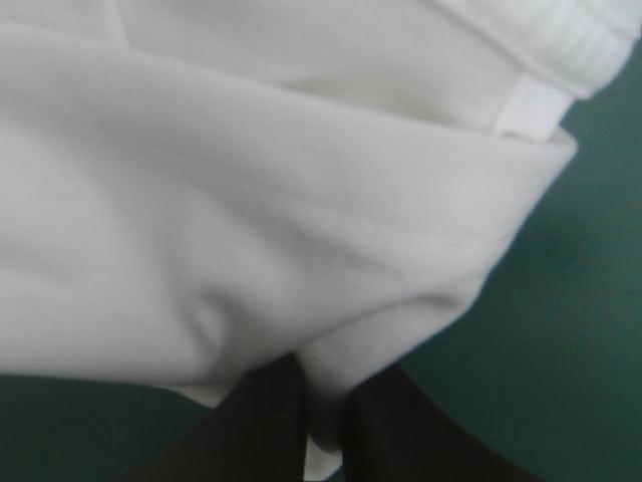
d_depth(the point at <543, 356>, the point at <259, 467>):
7 centimeters
the point at <331, 427> depth estimate:
10 centimeters
the point at <249, 223> ↔ the point at <631, 250> distance:
9 centimeters
est. distance the point at <543, 356> to the point at <331, 427>:
6 centimeters
lens-to-point at <281, 388> distance:
8 centimeters
sensor-to-point at <542, 344> distance:
13 centimeters
range to the point at <631, 250>:
12 centimeters
depth reading for the point at <249, 223>:
9 centimeters
